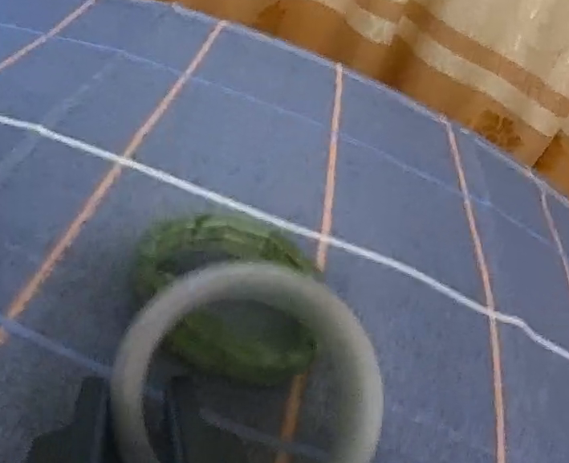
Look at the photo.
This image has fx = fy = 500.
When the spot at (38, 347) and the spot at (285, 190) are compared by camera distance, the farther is the spot at (285, 190).
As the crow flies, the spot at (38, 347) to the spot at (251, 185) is 12 cm.
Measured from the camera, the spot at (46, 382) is 12 cm away.
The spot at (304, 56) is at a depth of 35 cm.
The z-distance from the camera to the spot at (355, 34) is 66 cm.
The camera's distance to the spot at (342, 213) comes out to 23 cm.
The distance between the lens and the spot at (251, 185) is 22 cm.
